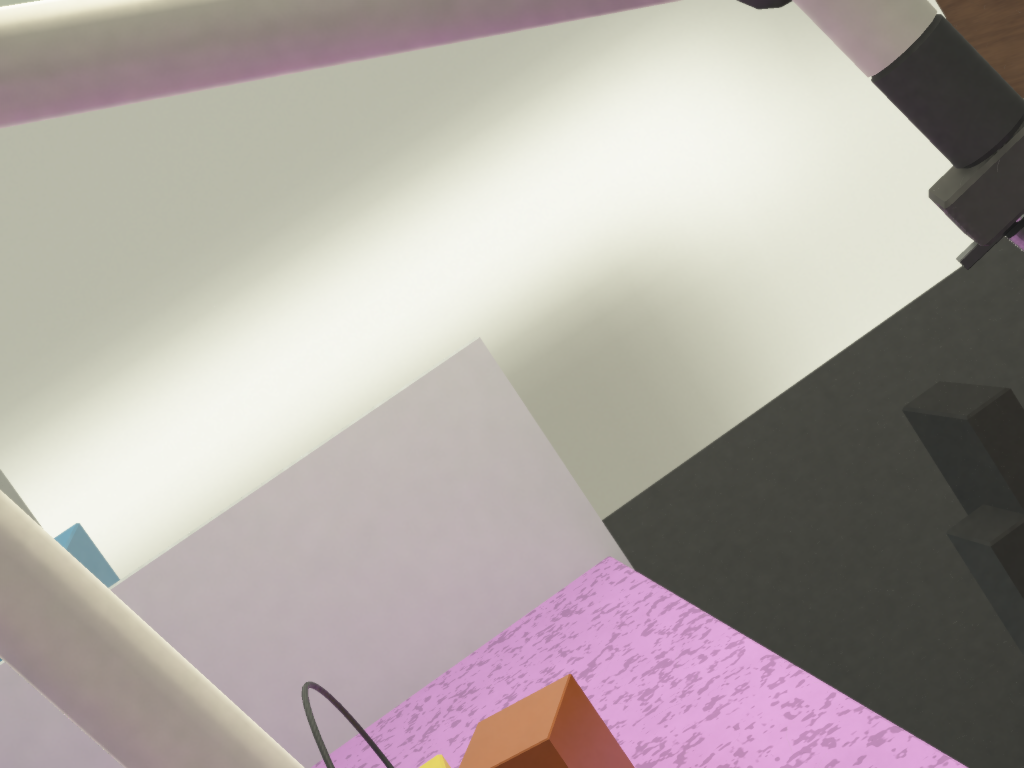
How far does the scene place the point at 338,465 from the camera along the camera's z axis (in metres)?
1.431

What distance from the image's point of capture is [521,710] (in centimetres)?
97.3

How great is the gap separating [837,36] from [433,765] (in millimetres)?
574

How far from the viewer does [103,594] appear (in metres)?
0.607

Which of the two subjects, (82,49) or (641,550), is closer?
(82,49)

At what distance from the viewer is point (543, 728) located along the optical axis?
3.033 feet

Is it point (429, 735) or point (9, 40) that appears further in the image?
point (429, 735)

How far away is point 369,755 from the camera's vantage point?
1.370 m

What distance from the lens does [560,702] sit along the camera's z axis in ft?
3.107

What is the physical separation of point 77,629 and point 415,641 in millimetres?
867

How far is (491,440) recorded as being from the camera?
4.769 feet

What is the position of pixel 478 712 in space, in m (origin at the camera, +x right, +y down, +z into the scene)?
(-0.025, 0.244, 1.303)

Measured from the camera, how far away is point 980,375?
4.429m

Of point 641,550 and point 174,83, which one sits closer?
point 174,83

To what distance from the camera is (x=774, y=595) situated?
388.5cm

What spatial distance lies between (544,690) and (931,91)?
1.321ft

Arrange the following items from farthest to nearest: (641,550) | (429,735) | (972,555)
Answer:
(641,550) → (972,555) → (429,735)

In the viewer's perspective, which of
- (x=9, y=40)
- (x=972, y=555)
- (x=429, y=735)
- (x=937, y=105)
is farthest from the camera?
(x=972, y=555)

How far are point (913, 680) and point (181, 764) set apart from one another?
8.648 ft

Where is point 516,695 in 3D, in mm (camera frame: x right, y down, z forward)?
(3, 228, 1286)

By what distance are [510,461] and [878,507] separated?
8.799 feet

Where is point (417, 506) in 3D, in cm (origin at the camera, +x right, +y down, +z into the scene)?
(-7.8, 10.1, 144.5)

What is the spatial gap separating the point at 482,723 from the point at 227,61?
18.65 inches
